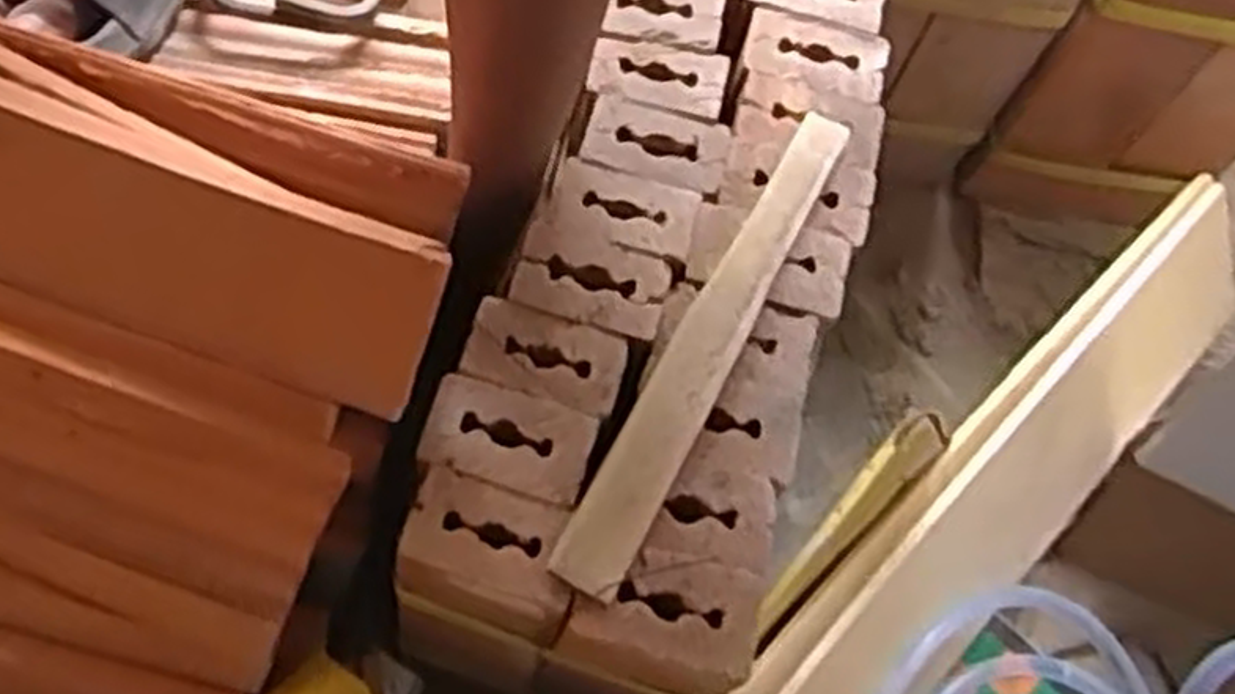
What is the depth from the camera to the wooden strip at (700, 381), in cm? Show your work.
Opposite edges: (824, 117), (572, 593)
True size across the line of sight ≈ 21.8 cm
Size in the image = √((824 − 572)² + (593 − 117)²) = 539 px
Focal length ≈ 1200 px
Depth = focal length × true size ÷ size in the image = 1200 × 21.8 ÷ 539 = 48.5 cm
